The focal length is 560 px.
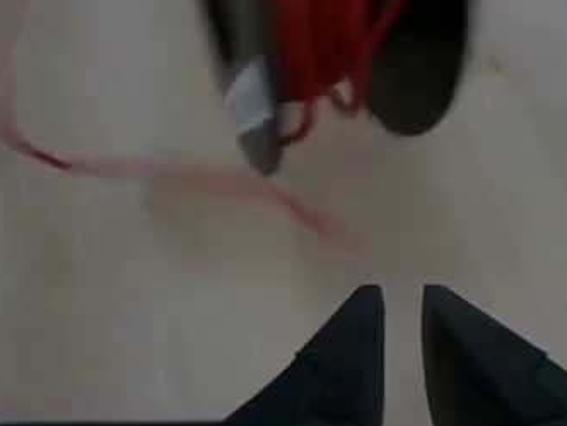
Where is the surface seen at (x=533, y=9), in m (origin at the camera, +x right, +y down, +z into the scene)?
(0.097, -0.079, 0.206)

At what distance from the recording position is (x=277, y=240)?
17.2 cm

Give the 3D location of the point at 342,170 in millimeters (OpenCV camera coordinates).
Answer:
(20, -14, 181)

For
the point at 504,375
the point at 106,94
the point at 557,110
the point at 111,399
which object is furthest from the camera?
the point at 106,94

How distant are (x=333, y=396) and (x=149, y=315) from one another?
11.2 centimetres

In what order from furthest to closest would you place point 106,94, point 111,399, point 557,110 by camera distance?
point 106,94, point 557,110, point 111,399

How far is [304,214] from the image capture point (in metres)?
0.175

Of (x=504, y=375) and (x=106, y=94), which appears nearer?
(x=504, y=375)

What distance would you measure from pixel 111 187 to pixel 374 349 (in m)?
0.132

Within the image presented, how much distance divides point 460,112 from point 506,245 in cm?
5.1

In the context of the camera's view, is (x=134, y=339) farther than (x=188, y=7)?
No

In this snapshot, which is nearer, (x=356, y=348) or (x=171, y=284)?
(x=356, y=348)

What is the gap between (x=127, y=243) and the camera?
17.6 cm

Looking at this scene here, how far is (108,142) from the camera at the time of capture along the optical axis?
195mm

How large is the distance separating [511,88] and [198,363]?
139 millimetres

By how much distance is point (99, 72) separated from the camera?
0.210 m

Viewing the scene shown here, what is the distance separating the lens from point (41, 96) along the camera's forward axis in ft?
0.681

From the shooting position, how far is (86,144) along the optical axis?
196mm

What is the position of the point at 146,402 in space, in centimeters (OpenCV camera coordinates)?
(-3.7, 5.1, 15.4)

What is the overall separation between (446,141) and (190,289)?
95 millimetres

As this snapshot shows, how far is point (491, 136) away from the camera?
0.594 ft

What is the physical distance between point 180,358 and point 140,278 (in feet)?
0.092

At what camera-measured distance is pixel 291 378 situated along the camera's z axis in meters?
0.068
